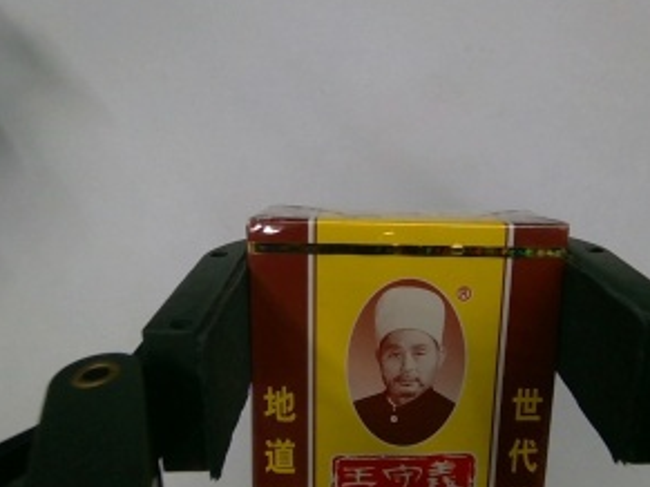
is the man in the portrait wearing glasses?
no, he isn't
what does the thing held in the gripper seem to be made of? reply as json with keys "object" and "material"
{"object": "box", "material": "cardboard with clear plastic wrap"}
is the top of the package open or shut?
shut
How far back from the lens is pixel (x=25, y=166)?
I'd say 0.236 m.
